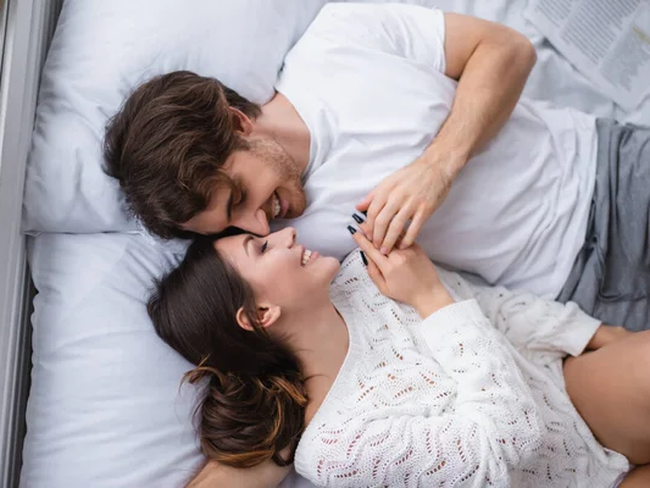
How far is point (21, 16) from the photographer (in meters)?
1.16

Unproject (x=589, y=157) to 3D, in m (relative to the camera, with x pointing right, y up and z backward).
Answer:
(0.56, 0.18, -1.38)

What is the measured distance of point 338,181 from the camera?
1.26 meters

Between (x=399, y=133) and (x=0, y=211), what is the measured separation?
2.34ft

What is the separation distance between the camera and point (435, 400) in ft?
3.70

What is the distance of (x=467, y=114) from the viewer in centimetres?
126

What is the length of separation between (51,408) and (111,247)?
30 centimetres

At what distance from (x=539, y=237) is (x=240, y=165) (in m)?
0.63

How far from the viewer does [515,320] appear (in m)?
1.29

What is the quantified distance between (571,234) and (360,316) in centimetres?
48

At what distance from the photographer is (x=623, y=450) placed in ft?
3.90

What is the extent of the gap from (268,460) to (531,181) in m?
0.75

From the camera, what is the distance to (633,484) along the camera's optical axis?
1199 millimetres

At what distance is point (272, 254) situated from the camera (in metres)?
1.14

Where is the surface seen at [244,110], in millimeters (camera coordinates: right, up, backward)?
(-155, 257, -1262)

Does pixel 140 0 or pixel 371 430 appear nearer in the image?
pixel 371 430

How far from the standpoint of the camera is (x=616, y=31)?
5.35 ft

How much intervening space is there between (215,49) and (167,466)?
0.79 metres

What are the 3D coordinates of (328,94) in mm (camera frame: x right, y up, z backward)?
(7, 293, -1285)
